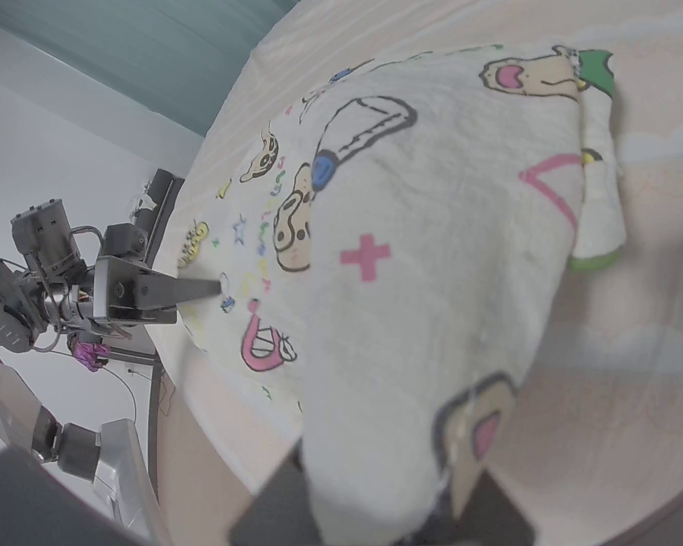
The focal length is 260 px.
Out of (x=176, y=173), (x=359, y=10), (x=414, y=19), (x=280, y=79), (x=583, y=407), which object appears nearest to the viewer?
(x=583, y=407)

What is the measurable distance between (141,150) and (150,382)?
2015 millimetres

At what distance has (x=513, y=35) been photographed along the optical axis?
0.330ft

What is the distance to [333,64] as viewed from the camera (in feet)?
0.871

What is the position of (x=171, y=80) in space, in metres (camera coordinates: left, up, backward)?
(1.330, 1.373, -1.485)

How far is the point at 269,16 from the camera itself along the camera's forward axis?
40.84 inches

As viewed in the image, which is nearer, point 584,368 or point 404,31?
point 584,368

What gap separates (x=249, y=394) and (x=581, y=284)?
0.737ft

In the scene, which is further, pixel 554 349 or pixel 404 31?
pixel 404 31

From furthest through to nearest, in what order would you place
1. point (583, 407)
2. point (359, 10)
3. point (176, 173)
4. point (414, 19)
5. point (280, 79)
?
point (176, 173)
point (280, 79)
point (359, 10)
point (414, 19)
point (583, 407)

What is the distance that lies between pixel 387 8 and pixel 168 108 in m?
2.418

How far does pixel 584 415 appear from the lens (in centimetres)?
6.1

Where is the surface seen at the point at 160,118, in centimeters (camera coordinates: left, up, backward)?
(163.8, 128.2, -185.6)

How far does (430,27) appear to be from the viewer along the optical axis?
0.516 ft

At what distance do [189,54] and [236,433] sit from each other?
2.113 meters

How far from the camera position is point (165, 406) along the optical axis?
2011 mm

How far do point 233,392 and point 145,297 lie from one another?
10.8 centimetres

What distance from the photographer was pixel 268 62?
0.589 m

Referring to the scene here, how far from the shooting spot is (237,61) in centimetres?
135.9

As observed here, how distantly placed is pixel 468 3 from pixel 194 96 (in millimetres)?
2283

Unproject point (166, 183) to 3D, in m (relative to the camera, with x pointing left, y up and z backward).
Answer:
(1.514, 0.710, -1.979)

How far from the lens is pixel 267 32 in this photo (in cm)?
114.7

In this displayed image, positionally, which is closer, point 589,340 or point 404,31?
point 589,340
